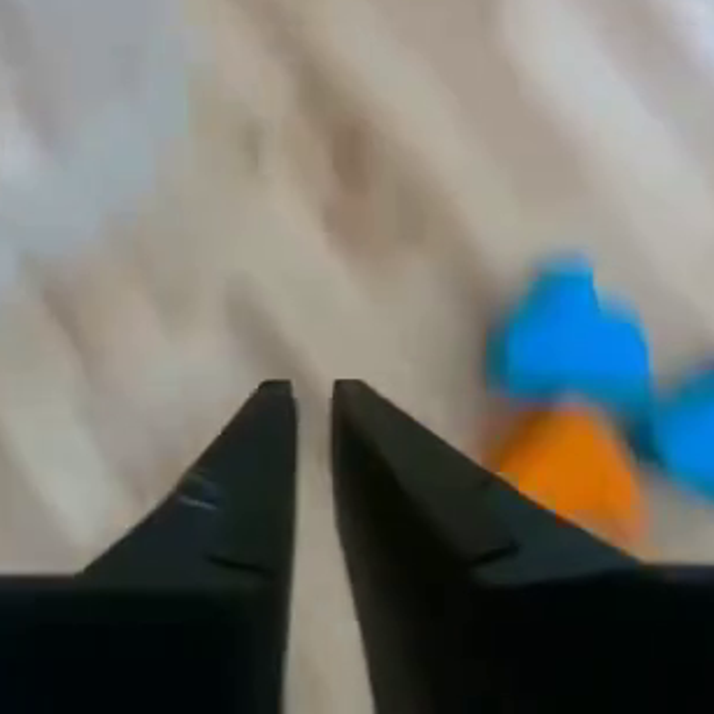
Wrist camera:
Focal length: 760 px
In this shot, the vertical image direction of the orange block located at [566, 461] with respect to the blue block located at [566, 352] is down.
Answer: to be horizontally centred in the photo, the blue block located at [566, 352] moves left.
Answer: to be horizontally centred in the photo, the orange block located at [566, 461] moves left.
